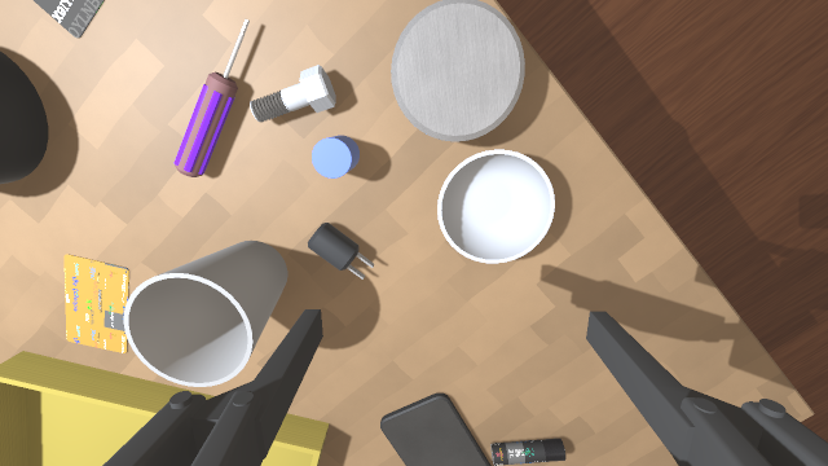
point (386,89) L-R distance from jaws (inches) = left 1.5
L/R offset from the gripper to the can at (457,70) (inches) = right 0.4
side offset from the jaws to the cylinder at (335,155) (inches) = left 2.8
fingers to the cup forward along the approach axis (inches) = 4.9
